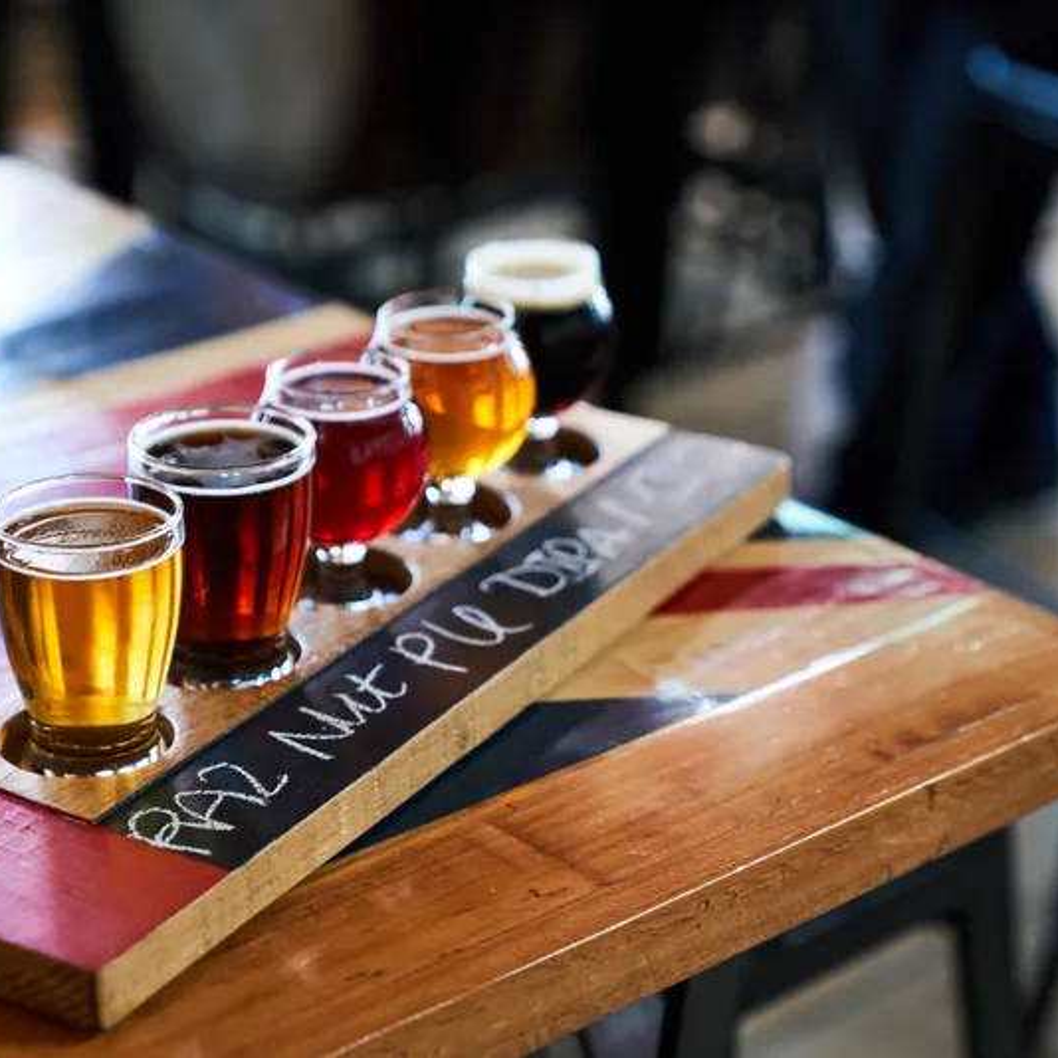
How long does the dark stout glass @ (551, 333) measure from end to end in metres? 0.097 metres
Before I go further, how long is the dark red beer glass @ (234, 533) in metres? 0.097 metres
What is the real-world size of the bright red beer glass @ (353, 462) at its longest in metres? 0.095 metres
